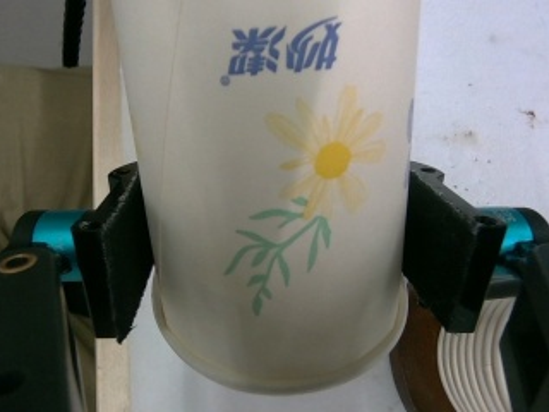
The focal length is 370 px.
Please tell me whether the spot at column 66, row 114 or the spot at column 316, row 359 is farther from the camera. The spot at column 66, row 114
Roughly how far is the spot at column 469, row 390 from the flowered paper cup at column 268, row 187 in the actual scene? 14.8 cm
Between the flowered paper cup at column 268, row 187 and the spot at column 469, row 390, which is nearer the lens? The flowered paper cup at column 268, row 187
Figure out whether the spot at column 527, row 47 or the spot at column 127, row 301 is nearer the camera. The spot at column 127, row 301
